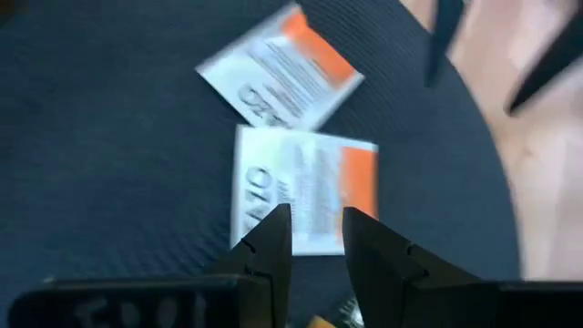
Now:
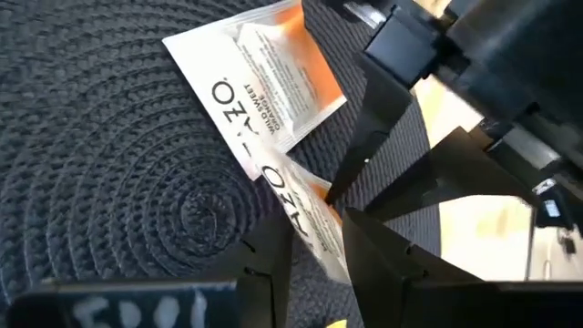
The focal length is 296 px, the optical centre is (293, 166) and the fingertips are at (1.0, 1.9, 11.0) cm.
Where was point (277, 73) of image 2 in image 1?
[292, 72]
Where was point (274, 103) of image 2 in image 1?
[293, 96]
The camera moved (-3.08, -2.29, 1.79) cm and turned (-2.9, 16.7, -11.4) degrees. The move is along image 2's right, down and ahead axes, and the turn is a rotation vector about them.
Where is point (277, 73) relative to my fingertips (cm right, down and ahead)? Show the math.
Same point in image 1: (292, 72)
Lens distortion: small
With the camera's turn undone = (292, 72) rotated by (2.9, -16.7, 11.4) degrees = (225, 44)
Parallax in x = 225 - 277 = -52 px
Pixels from centre = 225 - 293 = -68 px
Depth = (focal length * move right - pixels from centre * move ahead) / parallax = (296 * (-3.08) - (-68) * 1.79) / (-52) = (-911.68 - (-121.72)) / (-52) = -789.96 / (-52) = 15.2 cm
Right of the camera = (x - centre x) * depth / focal length = (277 - 293) * 15.2 / 296 = -0.8 cm
Down from the camera = (y - centre y) * depth / focal length = (73 - 166) * 15.2 / 296 = -4.8 cm
From the fingertips = (right, down, depth) - fingertips = (-0.8, -4.8, 15.2) - (1.0, 1.9, 11.0) = (-1.8, -6.7, 4.2) cm
Between the fingers? no
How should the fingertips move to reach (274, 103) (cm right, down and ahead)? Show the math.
Same point in image 1: (293, 96)
Lens distortion: small
With the camera's turn undone = (293, 96) rotated by (2.9, -16.7, 11.4) degrees = (221, 70)
Parallax in x = 221 - 274 = -53 px
Pixels from centre = 221 - 293 = -72 px
Depth = (focal length * move right - pixels from centre * move ahead) / parallax = (296 * (-3.08) - (-72) * 1.79) / (-53) = (-911.68 - (-128.88)) / (-53) = -782.8 / (-53) = 14.8 cm
Right of the camera = (x - centre x) * depth / focal length = (274 - 293) * 14.8 / 296 = -0.9 cm
Down from the camera = (y - centre y) * depth / focal length = (103 - 166) * 14.8 / 296 = -3.2 cm
From the fingertips = (right, down, depth) - fingertips = (-0.9, -3.2, 14.8) - (1.0, 1.9, 11.0) = (-1.9, -5.1, 3.8) cm
Between the fingers? no
